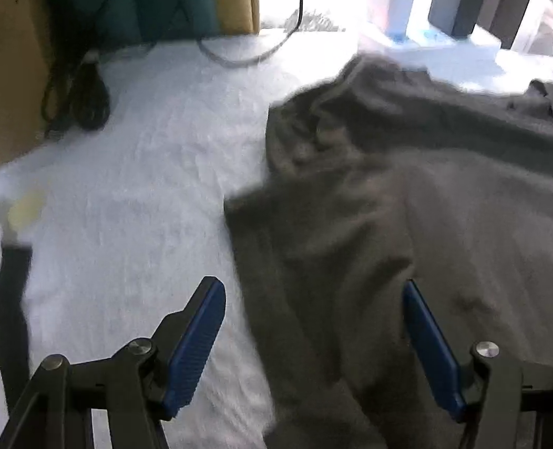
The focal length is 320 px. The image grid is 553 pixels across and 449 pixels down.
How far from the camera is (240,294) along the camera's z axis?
0.488ft

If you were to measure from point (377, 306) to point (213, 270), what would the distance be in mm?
78

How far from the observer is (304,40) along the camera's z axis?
0.943 ft

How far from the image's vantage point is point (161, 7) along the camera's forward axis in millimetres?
250

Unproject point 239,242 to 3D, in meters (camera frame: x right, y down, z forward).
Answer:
(-0.018, 0.009, 0.160)

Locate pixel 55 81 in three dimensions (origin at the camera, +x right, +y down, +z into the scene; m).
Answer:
(-0.168, -0.100, 0.182)

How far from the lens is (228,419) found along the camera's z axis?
0.386 ft

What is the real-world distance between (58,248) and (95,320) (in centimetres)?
5.4

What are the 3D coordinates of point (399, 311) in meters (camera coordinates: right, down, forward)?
(0.051, 0.037, 0.126)

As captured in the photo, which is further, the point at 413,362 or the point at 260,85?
the point at 260,85

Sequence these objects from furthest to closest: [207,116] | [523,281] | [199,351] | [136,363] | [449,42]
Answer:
[449,42] > [207,116] > [523,281] > [199,351] > [136,363]

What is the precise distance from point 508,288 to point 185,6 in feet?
1.12

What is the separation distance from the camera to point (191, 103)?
22.7 centimetres

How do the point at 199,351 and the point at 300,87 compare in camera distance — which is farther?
the point at 300,87

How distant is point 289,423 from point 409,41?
12.03 inches

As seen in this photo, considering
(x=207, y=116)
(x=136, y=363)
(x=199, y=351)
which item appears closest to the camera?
(x=136, y=363)

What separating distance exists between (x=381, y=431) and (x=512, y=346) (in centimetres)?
7.4

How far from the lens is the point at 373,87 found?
0.20 meters

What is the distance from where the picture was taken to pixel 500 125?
18.7 cm

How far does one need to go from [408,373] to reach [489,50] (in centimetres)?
36.4

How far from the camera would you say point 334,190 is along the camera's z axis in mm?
159

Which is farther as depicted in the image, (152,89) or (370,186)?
(152,89)

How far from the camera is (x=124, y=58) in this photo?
27.0 cm
